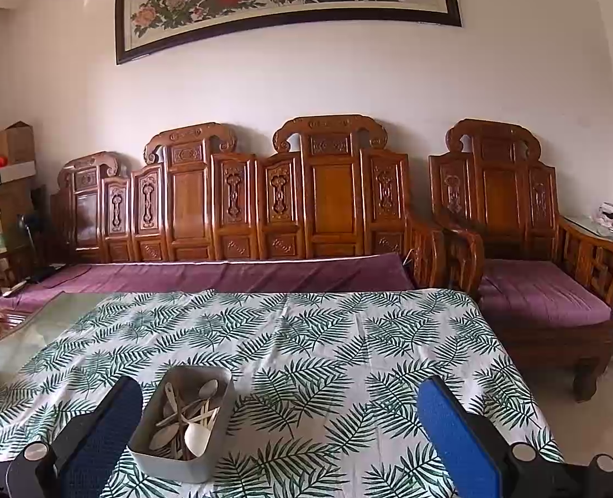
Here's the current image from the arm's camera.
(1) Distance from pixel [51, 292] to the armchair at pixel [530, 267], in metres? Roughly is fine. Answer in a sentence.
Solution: As the crow flies, the armchair at pixel [530, 267] to pixel [51, 292] is 2.2 m.
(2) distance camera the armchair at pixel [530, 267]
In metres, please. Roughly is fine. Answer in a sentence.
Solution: The armchair at pixel [530, 267] sits 1.3 m from the camera.
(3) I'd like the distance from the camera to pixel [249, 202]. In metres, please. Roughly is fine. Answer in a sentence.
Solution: In this image, the depth of pixel [249, 202] is roughly 1.6 m.
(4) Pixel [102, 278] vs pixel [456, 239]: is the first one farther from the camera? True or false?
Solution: true
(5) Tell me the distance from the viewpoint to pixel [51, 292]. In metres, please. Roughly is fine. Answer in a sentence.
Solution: The camera sees pixel [51, 292] at a depth of 1.3 m.
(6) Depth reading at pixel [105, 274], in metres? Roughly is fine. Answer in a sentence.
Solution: In this image, the depth of pixel [105, 274] is roughly 1.5 m.
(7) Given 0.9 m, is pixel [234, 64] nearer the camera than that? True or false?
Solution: false
